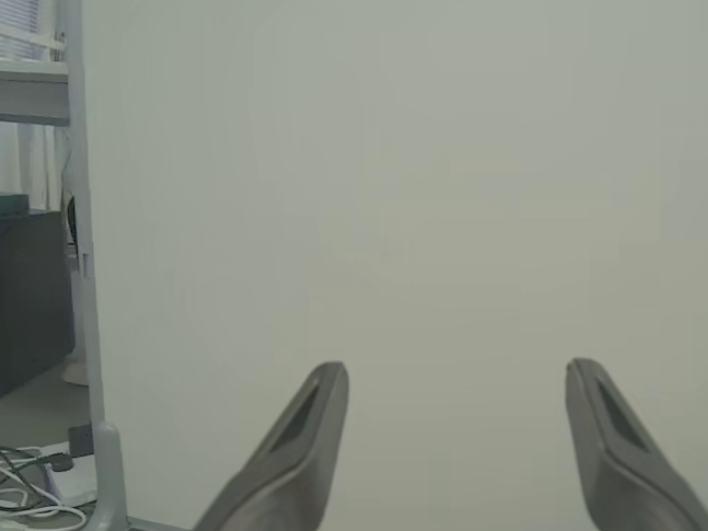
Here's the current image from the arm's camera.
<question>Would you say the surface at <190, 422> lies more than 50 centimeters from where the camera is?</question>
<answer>Yes</answer>
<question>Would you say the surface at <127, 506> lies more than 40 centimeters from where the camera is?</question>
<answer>Yes</answer>
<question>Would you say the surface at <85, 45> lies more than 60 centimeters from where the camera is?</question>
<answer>Yes</answer>
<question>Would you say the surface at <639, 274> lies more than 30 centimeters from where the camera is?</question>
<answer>Yes</answer>
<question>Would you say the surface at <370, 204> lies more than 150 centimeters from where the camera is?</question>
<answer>No</answer>
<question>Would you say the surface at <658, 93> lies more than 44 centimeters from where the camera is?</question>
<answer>Yes</answer>
